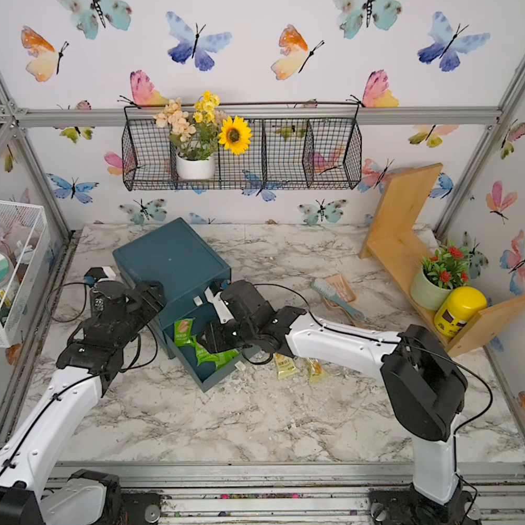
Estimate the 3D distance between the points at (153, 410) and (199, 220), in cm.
60.6
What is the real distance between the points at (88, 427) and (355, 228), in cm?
92.3
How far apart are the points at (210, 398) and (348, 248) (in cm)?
61.1
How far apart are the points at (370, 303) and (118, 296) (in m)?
0.715
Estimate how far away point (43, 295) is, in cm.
114.4
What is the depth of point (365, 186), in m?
1.151
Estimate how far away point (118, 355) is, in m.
0.613
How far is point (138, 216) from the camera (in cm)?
123.5
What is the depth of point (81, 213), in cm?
121.6
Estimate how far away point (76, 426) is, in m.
0.523
